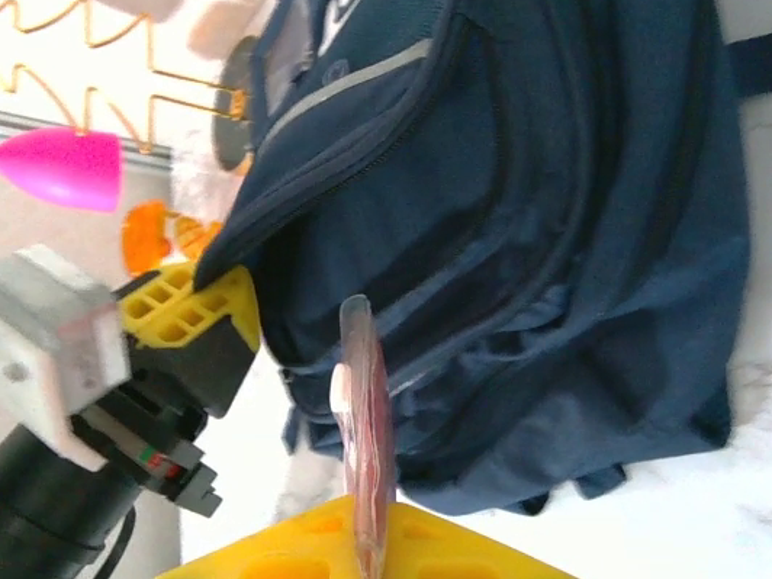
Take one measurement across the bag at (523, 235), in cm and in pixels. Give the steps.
True size ≈ 20.8 cm
Opposite edges: (221, 235), (748, 235)
Size in the image = 748 − 221 = 527 px
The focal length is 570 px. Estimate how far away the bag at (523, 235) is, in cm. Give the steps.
Distance = focal length × true size / size in the image = 570 × 20.8 / 527 = 22.5 cm
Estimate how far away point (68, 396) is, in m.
0.181
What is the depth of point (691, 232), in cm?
21.2
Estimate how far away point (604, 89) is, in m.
0.212
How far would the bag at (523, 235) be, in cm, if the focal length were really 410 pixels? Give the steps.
Distance = focal length × true size / size in the image = 410 × 20.8 / 527 = 16.2 cm
